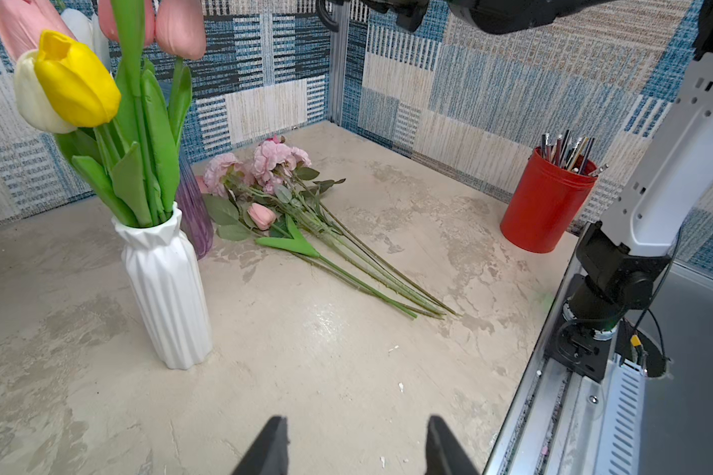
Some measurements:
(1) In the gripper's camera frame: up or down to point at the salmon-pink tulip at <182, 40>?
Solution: Up
